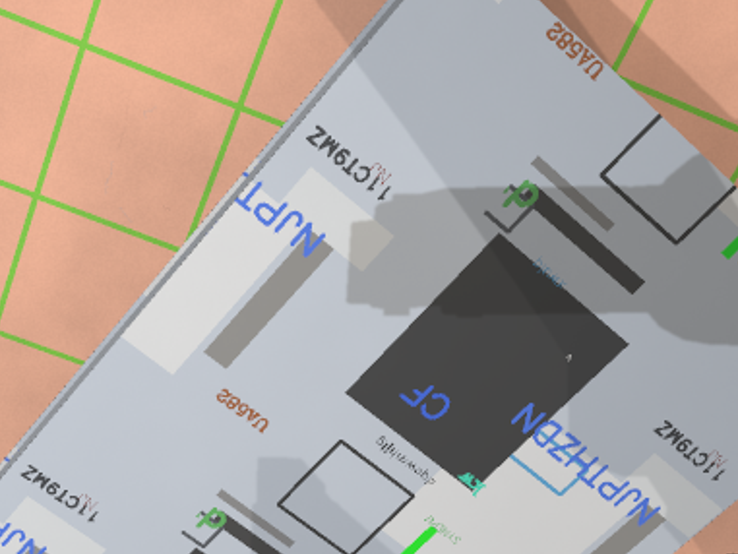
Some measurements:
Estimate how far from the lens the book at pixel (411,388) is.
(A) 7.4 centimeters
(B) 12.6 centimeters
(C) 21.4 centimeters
(C) 21.4 centimeters
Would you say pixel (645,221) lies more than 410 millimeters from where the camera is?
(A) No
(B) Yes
(A) No
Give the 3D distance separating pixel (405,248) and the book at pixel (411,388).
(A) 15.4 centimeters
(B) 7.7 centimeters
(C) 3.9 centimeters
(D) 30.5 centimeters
(C) 3.9 centimeters
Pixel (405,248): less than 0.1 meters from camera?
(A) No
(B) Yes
(A) No
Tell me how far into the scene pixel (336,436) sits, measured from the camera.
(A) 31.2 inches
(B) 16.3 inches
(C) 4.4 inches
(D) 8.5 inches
(D) 8.5 inches
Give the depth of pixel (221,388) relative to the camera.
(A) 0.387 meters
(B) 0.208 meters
(B) 0.208 meters
